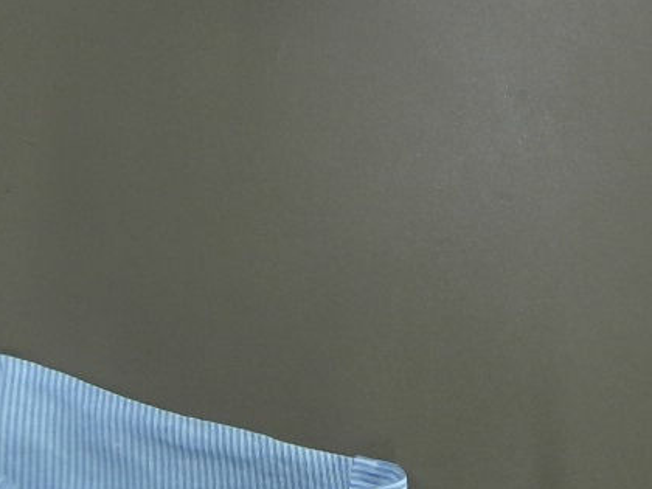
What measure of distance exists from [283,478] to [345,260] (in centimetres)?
8.4

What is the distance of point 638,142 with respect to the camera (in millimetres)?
293

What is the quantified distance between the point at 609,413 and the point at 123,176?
21.0cm

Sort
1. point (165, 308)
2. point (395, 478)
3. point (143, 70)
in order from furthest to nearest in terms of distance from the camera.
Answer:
point (143, 70) → point (165, 308) → point (395, 478)

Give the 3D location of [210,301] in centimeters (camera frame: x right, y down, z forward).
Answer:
(-4.4, 2.2, 27.7)

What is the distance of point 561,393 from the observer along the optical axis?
10.58 inches

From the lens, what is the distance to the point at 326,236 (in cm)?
28.3

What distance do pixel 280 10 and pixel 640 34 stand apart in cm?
15.6

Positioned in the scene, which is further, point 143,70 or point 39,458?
point 143,70

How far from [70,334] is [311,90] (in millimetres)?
135

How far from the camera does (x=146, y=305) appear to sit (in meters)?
0.278

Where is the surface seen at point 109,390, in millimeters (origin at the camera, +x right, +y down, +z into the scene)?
(-80, 54, 270)

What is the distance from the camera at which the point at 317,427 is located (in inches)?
10.42

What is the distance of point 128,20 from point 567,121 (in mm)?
190

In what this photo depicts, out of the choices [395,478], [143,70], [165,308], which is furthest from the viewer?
[143,70]

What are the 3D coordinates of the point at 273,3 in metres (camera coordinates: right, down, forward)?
(-0.022, -0.104, 0.309)

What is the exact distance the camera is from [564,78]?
11.80 inches

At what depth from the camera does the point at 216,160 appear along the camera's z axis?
0.292m

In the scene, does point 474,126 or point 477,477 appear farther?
point 474,126

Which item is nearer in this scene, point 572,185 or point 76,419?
point 76,419

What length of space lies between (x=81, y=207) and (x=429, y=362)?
0.149 m

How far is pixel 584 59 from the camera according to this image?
0.989ft

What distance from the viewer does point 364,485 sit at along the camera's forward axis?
25.4 cm
